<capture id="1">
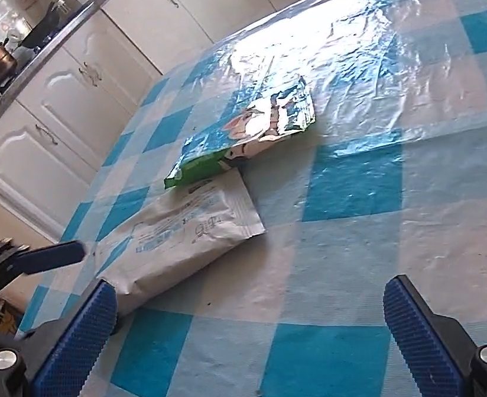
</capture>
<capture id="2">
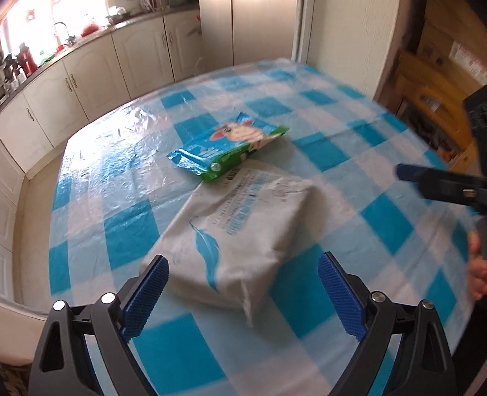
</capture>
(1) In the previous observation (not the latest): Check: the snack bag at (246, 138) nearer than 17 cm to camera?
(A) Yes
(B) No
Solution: B
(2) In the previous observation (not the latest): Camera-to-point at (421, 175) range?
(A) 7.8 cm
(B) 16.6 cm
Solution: B
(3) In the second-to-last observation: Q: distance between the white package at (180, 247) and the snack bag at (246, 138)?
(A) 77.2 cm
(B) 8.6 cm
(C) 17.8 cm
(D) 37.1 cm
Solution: B
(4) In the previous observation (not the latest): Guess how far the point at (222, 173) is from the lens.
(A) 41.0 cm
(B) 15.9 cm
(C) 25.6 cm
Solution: C
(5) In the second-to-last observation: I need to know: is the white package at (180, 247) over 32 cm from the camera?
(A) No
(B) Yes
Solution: A
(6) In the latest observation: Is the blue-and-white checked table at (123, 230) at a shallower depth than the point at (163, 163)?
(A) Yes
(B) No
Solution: A
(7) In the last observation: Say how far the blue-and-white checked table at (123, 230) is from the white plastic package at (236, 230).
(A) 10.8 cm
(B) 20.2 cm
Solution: A
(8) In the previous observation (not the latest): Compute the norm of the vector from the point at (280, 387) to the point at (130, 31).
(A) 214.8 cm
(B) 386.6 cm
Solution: A
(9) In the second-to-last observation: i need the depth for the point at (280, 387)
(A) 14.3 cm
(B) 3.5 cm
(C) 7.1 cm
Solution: A
